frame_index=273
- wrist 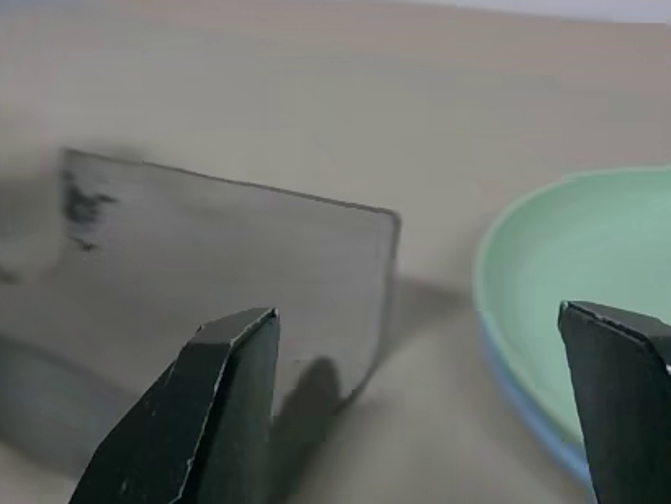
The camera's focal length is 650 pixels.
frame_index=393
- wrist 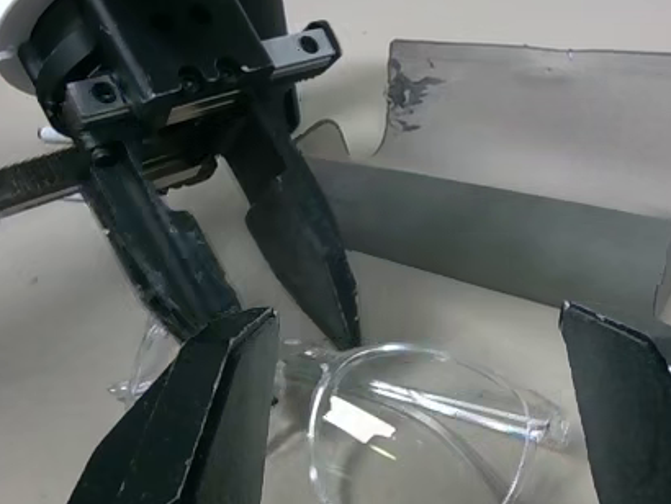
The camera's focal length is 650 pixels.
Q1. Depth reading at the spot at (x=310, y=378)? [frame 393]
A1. 0.187 meters

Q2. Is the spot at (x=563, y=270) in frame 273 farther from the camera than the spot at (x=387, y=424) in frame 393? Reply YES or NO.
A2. YES

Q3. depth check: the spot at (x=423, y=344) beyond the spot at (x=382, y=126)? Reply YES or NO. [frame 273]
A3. NO

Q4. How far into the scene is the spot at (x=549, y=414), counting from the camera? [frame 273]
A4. 0.158 meters

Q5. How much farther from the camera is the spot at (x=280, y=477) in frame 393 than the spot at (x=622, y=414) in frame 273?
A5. 0.083 meters

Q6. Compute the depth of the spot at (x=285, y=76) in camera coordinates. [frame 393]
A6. 0.174 meters

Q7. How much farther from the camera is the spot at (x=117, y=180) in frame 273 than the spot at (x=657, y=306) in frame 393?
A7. 0.065 meters

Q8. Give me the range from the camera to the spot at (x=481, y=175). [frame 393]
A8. 0.274 meters

